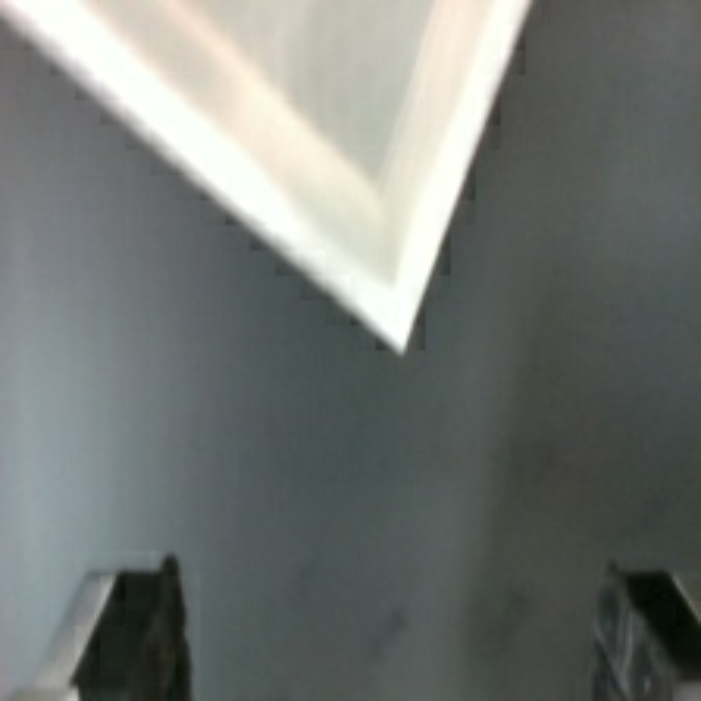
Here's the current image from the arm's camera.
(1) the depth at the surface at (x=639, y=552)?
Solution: The depth is 16.1 cm.
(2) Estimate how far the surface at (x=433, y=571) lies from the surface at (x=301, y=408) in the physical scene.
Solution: Best guess: 5.4 cm.
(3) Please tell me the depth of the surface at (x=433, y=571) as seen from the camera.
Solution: It's about 15.9 cm away.
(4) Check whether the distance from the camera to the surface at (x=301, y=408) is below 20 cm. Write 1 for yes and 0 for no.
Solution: 1
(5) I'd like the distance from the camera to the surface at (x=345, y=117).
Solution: Approximately 12.2 cm.
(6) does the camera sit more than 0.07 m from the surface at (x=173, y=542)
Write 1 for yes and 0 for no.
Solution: 1
